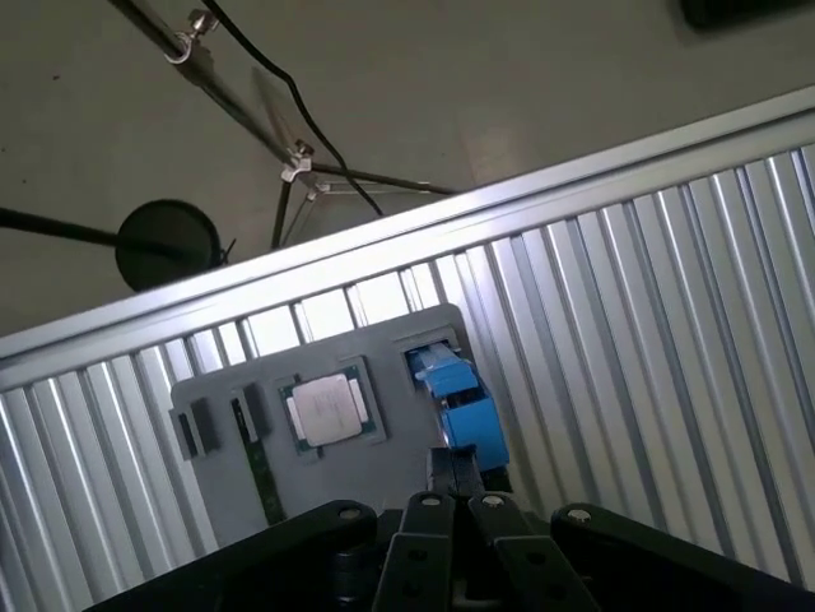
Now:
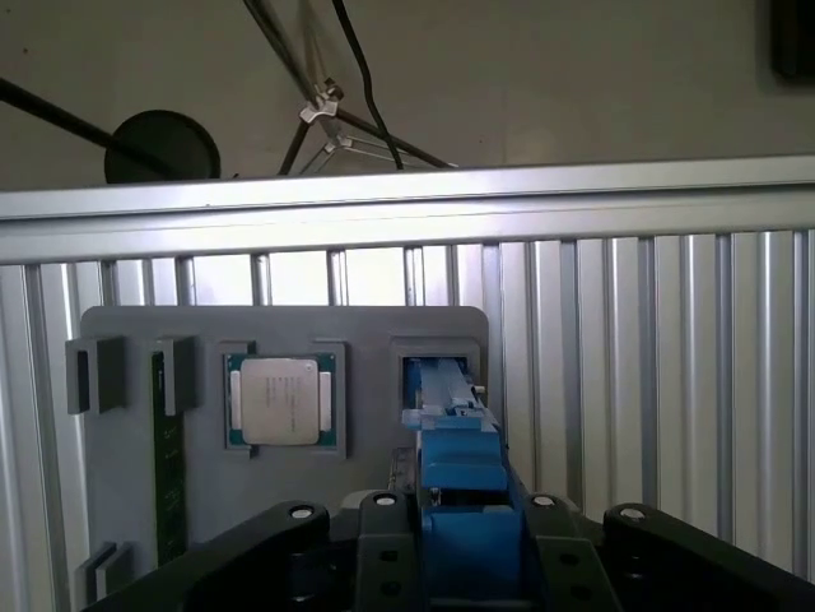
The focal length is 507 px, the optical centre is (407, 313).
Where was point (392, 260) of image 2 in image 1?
[392, 282]
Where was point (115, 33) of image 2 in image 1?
[98, 145]
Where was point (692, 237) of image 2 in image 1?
[605, 210]
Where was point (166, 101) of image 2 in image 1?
[156, 192]
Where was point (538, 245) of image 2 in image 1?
[494, 244]
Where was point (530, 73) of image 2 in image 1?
[472, 82]
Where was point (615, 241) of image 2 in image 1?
[550, 227]
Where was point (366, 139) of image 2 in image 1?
[341, 180]
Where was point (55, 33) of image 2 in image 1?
[47, 159]
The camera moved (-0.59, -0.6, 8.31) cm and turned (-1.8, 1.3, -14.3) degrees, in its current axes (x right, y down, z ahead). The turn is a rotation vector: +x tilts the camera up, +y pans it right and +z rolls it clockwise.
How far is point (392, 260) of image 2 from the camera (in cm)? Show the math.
Same point in image 1: (392, 282)
Lens distortion: small
Without the rotation = (392, 282) rotated by (1.8, -1.3, 14.3) degrees = (391, 262)
Disparity in y = 262 - 260 = 2 px, too small to triangulate
Depth by eye: about 26.7 cm
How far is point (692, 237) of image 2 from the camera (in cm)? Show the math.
Same point in image 1: (605, 210)
Lens distortion: small
Without the rotation = (605, 210) rotated by (1.8, -1.3, 14.3) degrees = (614, 245)
Disparity in x = 614 - 692 = -78 px
Pixels from centre = 614 - 407 = 207 px
Depth = (focal length * move right - pixels from centre * move ahead) / disparity = (507 * (-0.59) - 207 * 8.31) / (-78) = (-299.13 - 1720.17) / (-78) = -2019.3 / (-78) = 25.9 cm
